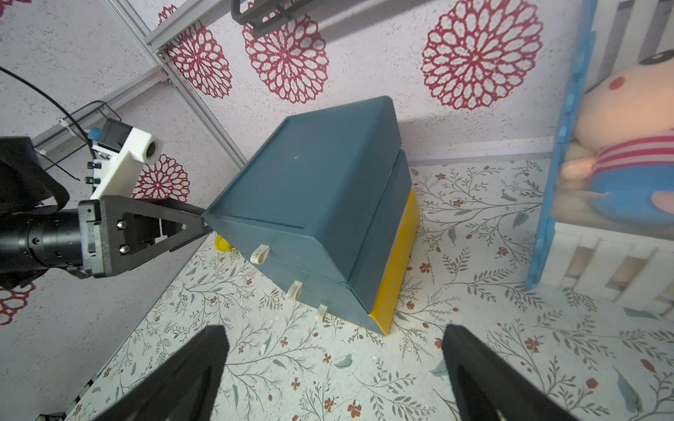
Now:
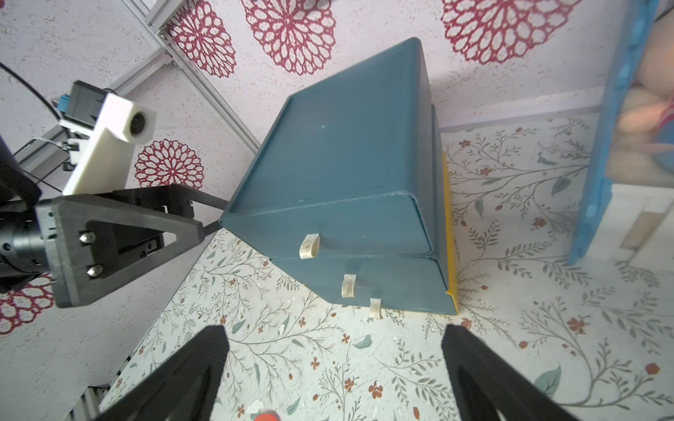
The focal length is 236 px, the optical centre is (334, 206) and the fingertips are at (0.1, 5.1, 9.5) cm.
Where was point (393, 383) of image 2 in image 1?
[371, 402]
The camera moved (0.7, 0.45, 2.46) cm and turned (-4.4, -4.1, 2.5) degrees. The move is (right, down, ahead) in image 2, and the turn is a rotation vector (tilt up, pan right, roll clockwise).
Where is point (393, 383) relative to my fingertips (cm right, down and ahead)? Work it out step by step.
Match in image 1: (371, 402)
Lens distortion: small
Corrected for the turn = (371, 402) rotated by (4.4, 4.1, -2.5) degrees = (394, 374)
Shift in y = 374 - 383 = -9 px, too small to triangulate
Estimated depth: about 28.0 cm
Right of the camera: about 7.1 cm
Down from the camera: about 19.7 cm
From the fingertips = (right, down, depth) - fingertips = (7.1, 19.7, 28.0) - (0.1, 5.1, 9.5) = (7.0, 14.6, 18.5) cm
Between the fingers? no
